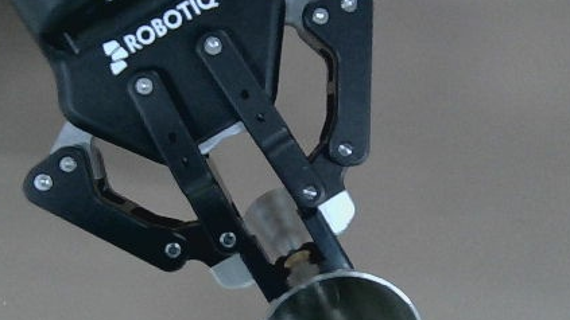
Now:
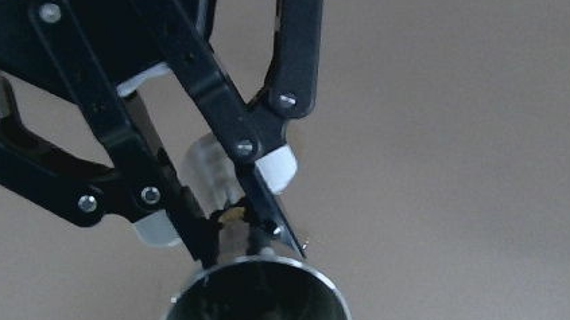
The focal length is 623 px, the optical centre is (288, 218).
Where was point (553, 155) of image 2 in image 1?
out of view
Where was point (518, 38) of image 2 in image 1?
[534, 105]
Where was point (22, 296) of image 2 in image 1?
out of view
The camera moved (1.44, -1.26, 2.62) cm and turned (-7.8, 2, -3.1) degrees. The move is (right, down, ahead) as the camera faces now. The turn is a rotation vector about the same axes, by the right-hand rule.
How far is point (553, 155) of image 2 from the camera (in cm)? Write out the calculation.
Match in image 1: out of view, so can't triangulate
Estimated depth ≈ 38.8 cm
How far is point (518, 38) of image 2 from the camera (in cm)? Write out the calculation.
Match in image 1: (534, 105)
Lens distortion: small
Without the rotation = (534, 105) rotated by (7.8, -2, 3.1) degrees = (525, 30)
Shift in y = 30 − 38 = -8 px, too small to triangulate
Estimated depth ≈ 38.2 cm
